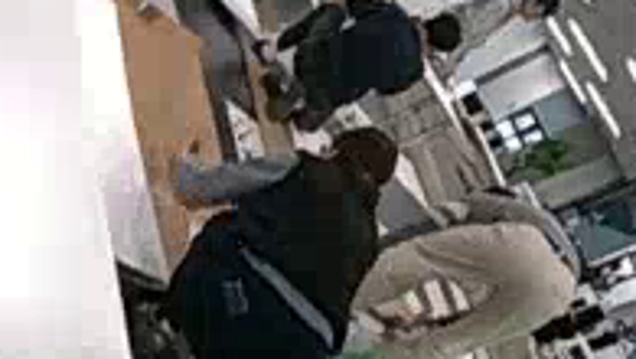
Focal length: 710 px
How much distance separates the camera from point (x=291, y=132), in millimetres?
3806 millimetres
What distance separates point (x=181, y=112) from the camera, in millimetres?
2563 millimetres
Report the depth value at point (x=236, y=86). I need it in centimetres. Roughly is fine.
337 centimetres
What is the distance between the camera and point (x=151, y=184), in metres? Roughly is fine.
2.14 metres
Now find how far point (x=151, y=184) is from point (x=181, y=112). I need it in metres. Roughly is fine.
0.50 metres
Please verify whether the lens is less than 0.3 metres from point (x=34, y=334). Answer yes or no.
no
